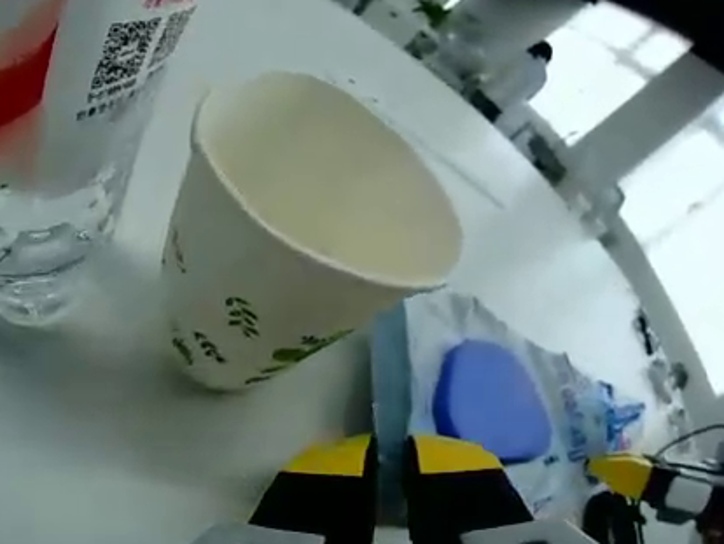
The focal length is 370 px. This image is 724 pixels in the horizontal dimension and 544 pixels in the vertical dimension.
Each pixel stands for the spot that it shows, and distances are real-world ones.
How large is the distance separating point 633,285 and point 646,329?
1397 millimetres

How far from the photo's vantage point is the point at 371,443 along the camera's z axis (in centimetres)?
10.0

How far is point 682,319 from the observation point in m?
1.63

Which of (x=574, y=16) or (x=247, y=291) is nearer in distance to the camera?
(x=247, y=291)

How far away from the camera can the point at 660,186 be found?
1.97 m

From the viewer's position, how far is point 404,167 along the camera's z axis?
108 millimetres

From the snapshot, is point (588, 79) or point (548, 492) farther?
point (588, 79)

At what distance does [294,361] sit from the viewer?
97 mm

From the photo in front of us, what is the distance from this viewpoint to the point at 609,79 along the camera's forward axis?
249.0cm

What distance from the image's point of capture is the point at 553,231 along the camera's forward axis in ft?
2.13

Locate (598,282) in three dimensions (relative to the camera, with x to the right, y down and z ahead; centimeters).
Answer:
(55.0, 2.2, 73.6)

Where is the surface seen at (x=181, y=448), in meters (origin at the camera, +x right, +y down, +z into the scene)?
(-0.055, 0.052, 0.093)

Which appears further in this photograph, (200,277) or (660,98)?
(660,98)

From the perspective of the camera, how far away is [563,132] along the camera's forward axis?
9.186 feet

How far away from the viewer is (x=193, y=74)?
0.20m

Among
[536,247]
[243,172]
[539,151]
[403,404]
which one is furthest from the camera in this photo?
[539,151]

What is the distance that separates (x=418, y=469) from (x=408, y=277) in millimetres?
49

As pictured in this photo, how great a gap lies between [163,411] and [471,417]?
0.14m

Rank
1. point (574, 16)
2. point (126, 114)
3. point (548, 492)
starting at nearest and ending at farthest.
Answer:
point (126, 114) < point (548, 492) < point (574, 16)

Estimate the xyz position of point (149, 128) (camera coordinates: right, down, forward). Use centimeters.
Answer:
(-10.7, -7.2, 15.4)

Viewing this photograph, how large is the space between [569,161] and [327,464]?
3.27 meters

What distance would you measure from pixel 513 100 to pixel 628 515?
319.2 centimetres

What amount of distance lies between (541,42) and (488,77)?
58.2 centimetres
